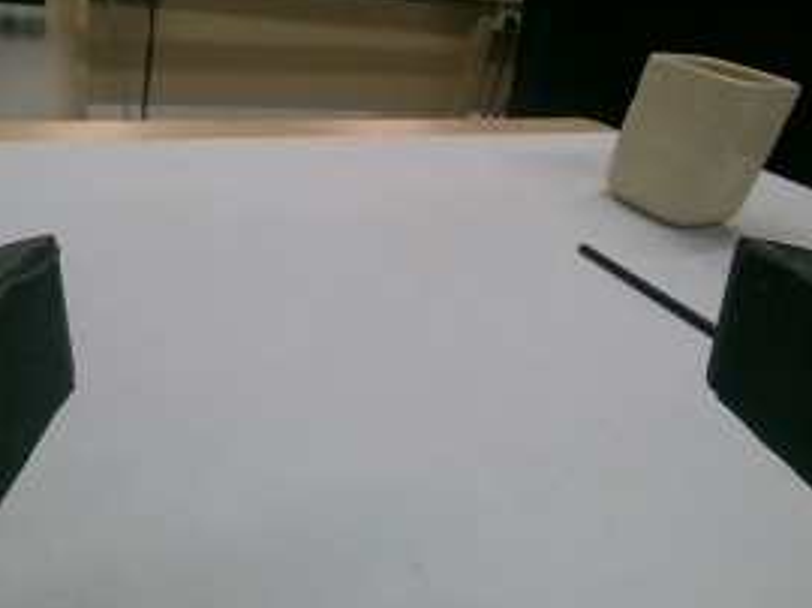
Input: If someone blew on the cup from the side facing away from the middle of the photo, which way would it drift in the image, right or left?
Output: Left
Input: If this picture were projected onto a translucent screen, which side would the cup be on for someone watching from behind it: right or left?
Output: Left
